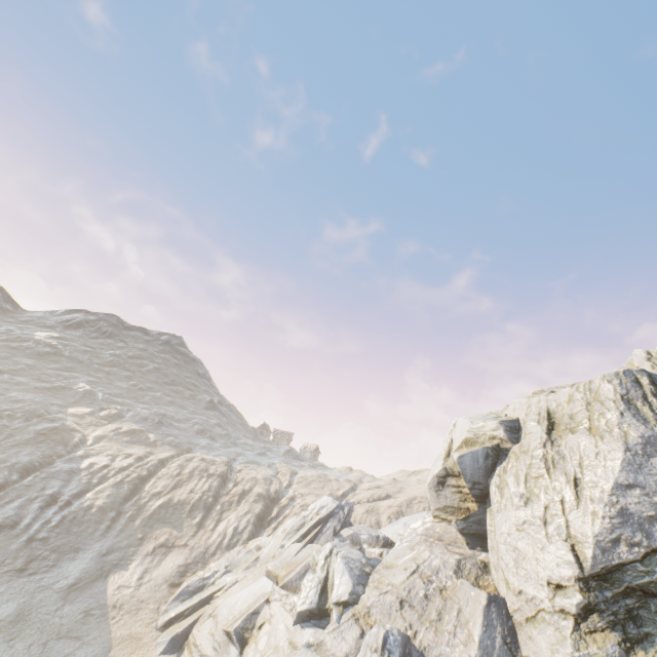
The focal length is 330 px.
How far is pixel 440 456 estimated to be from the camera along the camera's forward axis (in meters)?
27.7

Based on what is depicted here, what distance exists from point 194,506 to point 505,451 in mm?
35462

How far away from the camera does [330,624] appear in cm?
1962

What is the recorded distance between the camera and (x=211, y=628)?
76.0 feet

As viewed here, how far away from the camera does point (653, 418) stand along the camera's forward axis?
15.1m

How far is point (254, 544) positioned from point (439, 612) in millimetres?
22549

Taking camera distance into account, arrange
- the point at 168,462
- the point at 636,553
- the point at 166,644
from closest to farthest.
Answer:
the point at 636,553, the point at 166,644, the point at 168,462

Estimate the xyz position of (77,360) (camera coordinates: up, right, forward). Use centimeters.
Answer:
(-772, -5993, 7844)

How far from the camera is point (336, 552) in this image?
2397 centimetres

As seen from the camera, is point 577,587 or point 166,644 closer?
point 577,587

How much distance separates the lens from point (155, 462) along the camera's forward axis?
153 ft

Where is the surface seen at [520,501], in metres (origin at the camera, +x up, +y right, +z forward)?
(-9.40, 10.46, 17.84)

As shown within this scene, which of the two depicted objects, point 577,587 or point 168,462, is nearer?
point 577,587

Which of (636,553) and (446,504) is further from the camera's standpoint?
(446,504)

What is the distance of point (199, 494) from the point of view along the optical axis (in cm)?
4175

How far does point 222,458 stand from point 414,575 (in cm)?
4285

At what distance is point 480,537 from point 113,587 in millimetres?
29407

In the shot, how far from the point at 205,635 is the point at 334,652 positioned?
417 inches

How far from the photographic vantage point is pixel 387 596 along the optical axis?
65.1 ft

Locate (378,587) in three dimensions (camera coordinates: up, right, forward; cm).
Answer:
(-1645, 316, 2084)

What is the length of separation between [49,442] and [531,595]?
174ft

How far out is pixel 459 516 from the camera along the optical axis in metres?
24.0

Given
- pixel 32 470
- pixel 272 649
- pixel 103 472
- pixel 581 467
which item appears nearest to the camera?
pixel 581 467
